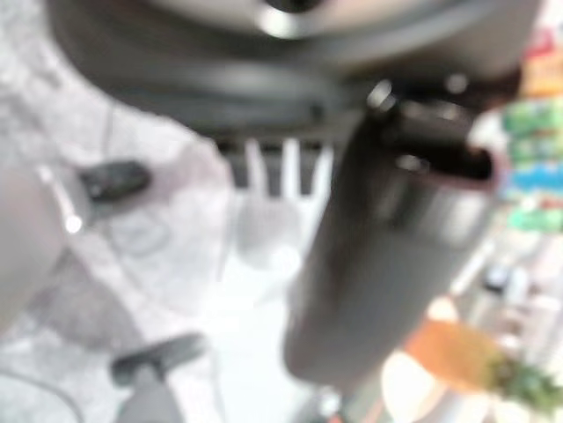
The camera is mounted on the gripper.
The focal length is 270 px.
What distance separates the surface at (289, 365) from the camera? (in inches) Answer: 4.4 inches.
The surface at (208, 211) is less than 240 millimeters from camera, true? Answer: No
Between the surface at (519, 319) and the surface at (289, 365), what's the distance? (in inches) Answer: The distance is about 34.2 inches.
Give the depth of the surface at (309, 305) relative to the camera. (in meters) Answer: The surface at (309, 305) sits about 0.086 meters away.
